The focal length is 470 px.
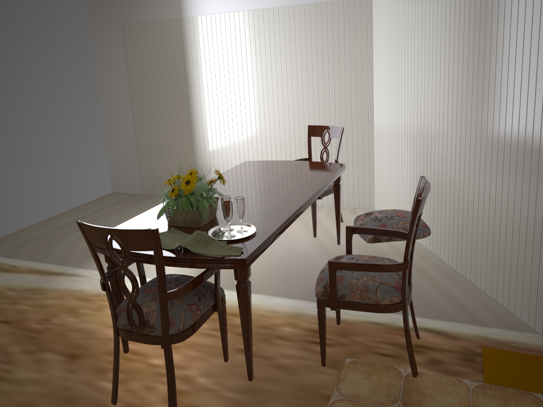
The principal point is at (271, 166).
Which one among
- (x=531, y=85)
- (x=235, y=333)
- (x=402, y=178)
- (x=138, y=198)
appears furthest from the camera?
(x=138, y=198)

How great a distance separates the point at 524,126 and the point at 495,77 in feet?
1.16

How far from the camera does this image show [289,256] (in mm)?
3569

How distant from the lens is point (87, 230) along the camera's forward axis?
1.62m

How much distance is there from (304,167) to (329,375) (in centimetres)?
130

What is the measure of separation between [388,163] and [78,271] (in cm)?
268

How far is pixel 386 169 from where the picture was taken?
4174 millimetres

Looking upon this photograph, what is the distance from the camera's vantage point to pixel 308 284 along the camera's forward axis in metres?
3.11

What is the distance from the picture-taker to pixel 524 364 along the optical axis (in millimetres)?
2186

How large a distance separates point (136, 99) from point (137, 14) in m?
0.92

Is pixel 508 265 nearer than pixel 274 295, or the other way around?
pixel 508 265

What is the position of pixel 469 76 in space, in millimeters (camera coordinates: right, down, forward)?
(1189, -542, 2821)

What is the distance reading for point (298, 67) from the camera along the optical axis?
4502mm

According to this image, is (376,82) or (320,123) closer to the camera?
(376,82)

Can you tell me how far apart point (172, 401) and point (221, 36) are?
3.73 m

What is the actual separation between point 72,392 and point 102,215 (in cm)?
285

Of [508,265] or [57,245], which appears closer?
[508,265]

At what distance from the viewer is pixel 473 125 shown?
282 cm

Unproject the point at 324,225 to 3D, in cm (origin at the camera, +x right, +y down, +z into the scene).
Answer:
(47, 53, 418)

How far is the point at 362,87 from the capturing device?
14.2 ft

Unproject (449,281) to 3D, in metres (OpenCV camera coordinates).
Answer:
(1.15, 0.75, 3.03)

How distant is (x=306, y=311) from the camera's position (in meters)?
2.77

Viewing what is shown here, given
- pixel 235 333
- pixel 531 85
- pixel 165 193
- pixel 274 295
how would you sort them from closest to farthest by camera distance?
pixel 165 193, pixel 531 85, pixel 235 333, pixel 274 295
